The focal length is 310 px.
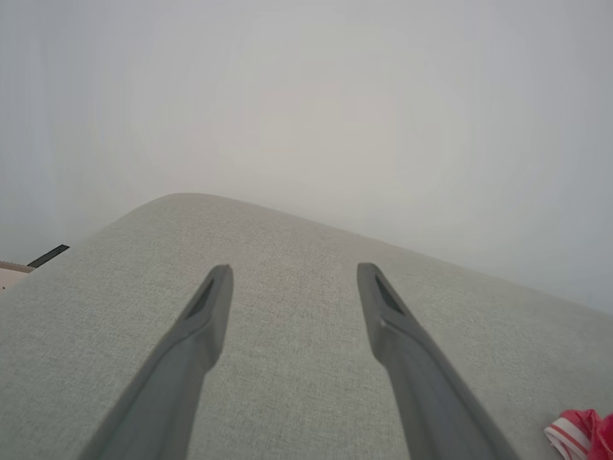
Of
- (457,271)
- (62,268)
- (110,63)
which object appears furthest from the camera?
(110,63)

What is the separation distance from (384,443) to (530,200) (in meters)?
0.577

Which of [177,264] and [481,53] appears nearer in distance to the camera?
[177,264]

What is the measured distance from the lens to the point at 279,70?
21.55 inches

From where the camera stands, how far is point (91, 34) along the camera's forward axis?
0.557m

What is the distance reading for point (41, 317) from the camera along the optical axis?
0.793ft

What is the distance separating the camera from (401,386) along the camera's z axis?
0.227ft

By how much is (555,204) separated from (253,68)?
0.629m

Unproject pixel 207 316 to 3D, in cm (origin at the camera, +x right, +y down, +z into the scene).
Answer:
(-2.4, 2.1, 7.7)

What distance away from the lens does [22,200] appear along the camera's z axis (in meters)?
0.691

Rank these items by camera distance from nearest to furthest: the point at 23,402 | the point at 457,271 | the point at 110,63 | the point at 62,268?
the point at 23,402
the point at 62,268
the point at 457,271
the point at 110,63

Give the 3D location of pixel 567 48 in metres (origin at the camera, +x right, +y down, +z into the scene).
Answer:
(0.407, -0.283, 0.465)

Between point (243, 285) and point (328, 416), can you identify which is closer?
point (328, 416)

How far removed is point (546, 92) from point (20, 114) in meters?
1.013

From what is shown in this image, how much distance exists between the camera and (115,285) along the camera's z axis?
11.40 inches

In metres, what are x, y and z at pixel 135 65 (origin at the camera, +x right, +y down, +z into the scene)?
(-0.332, -0.319, 0.576)

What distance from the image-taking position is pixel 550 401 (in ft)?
0.902

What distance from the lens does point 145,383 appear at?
61 mm

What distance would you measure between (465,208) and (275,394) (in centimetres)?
54.5

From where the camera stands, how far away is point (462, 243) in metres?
0.661

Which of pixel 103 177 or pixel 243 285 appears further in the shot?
pixel 103 177

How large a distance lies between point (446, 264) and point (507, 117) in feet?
0.979

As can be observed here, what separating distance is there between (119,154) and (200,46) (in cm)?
30.5
